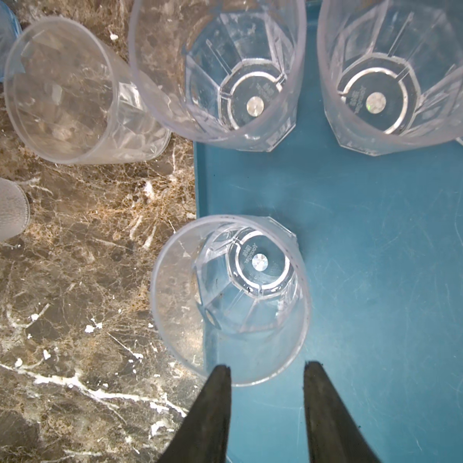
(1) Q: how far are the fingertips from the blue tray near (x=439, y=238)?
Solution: about 16.8 centimeters
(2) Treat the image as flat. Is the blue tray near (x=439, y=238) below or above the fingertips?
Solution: above
